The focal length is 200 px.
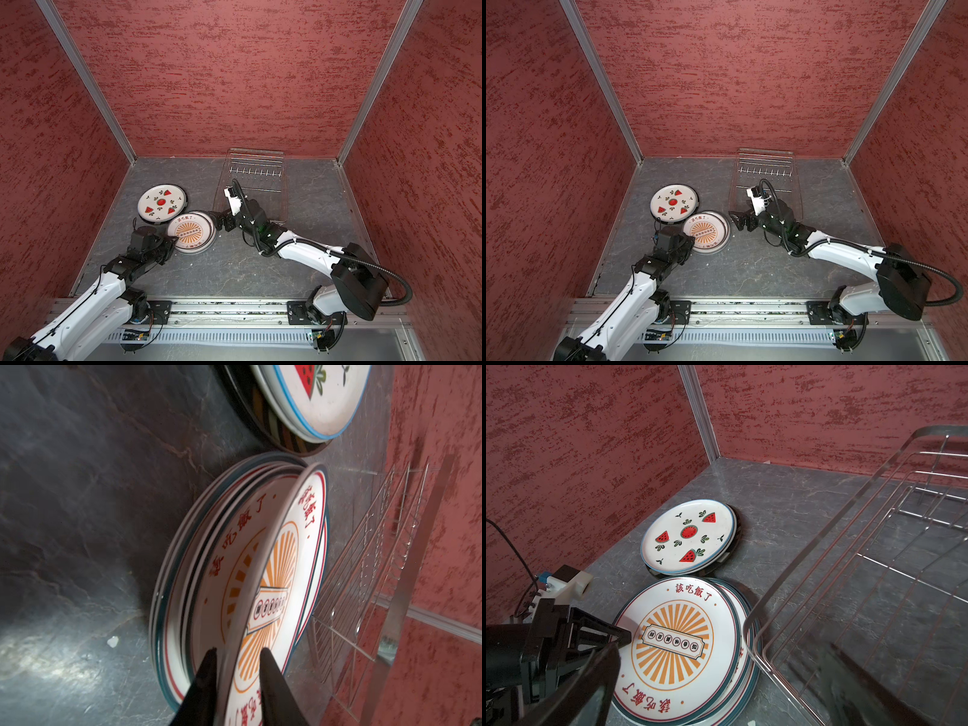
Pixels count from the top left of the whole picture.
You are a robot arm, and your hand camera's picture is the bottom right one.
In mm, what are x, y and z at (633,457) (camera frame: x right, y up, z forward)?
(-272, 241, 568)

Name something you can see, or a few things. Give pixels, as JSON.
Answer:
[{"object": "dish rack", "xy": [805, 556]}]

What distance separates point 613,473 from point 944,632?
697 millimetres

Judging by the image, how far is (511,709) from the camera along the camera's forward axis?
317 mm

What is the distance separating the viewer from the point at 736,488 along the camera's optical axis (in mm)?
565

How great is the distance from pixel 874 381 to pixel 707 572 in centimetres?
42.8

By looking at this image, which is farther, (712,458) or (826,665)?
(712,458)

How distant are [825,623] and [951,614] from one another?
0.135m

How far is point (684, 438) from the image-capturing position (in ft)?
2.183

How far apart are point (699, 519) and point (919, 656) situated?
1.313ft

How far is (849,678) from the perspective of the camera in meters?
0.075

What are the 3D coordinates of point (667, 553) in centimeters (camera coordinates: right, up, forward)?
(-12.5, -1.5, 41.6)

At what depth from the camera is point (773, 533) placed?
1.366 ft

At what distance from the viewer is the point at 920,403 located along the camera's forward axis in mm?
345

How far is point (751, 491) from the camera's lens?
1.744ft

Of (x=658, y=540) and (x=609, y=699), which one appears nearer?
(x=609, y=699)

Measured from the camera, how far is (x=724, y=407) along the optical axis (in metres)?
0.603

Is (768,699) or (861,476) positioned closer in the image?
(768,699)
